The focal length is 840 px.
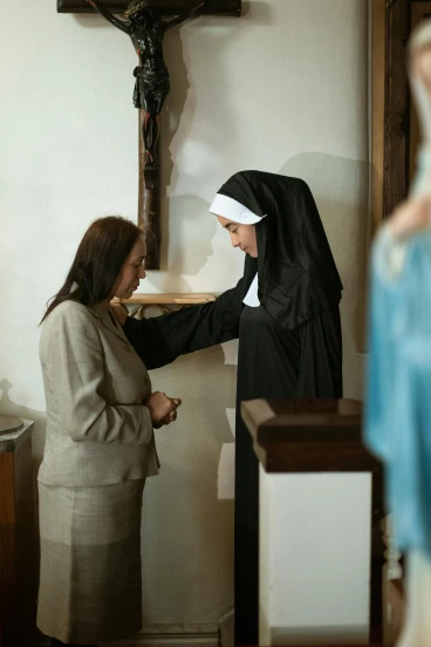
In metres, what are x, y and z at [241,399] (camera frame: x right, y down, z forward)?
(0.10, 0.29, 3.31)

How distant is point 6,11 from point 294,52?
126cm

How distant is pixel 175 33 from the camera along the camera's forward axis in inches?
141

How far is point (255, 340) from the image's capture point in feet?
10.4

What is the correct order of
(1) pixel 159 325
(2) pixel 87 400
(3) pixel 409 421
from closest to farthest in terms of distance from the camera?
(3) pixel 409 421, (2) pixel 87 400, (1) pixel 159 325

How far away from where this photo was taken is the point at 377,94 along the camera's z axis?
12.1 ft

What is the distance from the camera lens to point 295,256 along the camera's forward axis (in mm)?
3071

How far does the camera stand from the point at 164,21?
11.4 feet

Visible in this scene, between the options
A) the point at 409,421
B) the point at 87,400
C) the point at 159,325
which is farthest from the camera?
the point at 159,325

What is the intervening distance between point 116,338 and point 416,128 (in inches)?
68.1

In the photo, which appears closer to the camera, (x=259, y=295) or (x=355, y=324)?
(x=259, y=295)

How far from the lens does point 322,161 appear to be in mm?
3653

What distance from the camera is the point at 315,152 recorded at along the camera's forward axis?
12.0ft

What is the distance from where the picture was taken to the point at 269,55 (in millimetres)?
3611

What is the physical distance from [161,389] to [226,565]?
0.85 meters

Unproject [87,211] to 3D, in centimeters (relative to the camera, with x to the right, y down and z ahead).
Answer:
(-56, -49, 366)

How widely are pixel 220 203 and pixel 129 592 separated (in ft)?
4.65

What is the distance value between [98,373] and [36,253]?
1.06m

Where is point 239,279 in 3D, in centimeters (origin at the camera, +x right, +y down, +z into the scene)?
(10, -19, 364)

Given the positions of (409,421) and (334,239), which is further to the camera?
(334,239)

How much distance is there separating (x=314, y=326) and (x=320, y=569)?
121cm

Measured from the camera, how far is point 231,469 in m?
3.78
